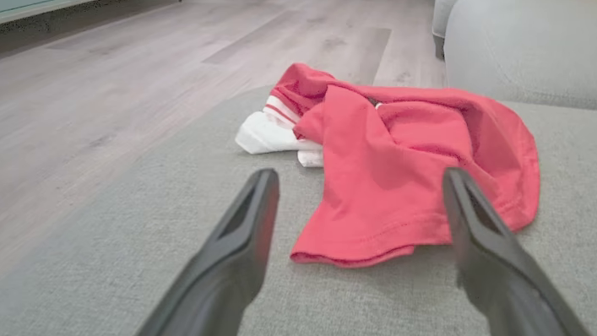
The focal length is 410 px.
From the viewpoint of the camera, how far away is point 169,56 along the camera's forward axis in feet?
5.997

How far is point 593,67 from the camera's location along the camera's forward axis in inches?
23.44

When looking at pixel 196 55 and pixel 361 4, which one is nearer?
pixel 196 55

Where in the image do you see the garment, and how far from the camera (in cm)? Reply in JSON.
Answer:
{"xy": [411, 159], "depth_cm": 23.2}

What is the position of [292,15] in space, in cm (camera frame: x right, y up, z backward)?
(-3.3, 94.9, -255.2)

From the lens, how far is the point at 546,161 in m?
0.304

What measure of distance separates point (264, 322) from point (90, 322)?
9.1cm

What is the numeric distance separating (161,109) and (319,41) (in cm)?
95.9

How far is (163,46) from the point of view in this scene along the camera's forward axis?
196.2 centimetres

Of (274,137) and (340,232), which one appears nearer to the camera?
(340,232)

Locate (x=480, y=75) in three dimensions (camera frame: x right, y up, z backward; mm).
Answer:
(348, 178, -746)

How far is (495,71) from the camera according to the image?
0.675m

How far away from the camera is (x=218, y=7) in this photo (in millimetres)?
2730

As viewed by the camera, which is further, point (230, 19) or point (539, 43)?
point (230, 19)

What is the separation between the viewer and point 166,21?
93.20 inches

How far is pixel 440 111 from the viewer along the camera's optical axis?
279mm

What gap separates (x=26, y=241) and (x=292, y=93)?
754 mm

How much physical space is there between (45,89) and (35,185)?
64.5 cm
